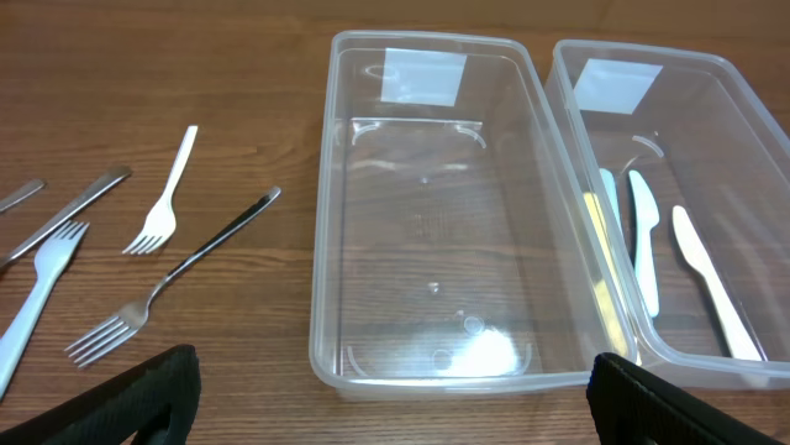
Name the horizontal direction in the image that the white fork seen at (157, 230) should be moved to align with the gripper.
right

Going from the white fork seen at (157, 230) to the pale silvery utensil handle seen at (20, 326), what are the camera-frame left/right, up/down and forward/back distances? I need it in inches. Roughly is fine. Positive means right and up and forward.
(-3, -3, -2)

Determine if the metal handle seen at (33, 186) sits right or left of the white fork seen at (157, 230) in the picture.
left

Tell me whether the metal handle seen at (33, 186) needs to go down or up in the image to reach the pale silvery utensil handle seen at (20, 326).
down

